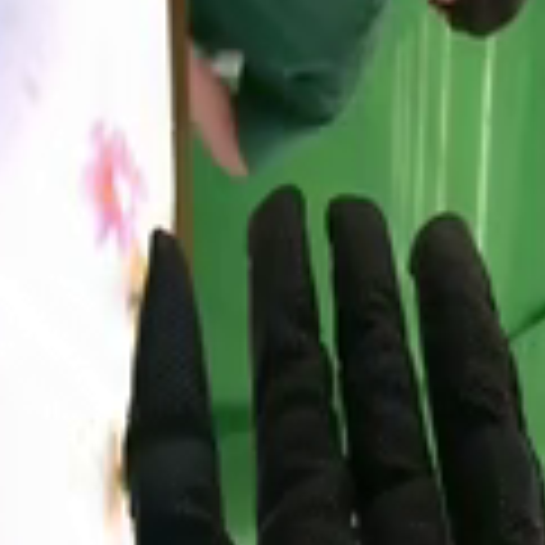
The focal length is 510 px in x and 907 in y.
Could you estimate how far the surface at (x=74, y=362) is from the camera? ~32.7 centimetres.
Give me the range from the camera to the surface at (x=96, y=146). ~35.1 centimetres.
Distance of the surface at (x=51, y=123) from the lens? ~30.3 centimetres.
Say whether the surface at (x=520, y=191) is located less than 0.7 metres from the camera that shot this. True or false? False.
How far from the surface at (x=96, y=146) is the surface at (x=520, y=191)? ~118.2 centimetres.
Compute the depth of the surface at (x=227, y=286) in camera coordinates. ~131.0 centimetres.
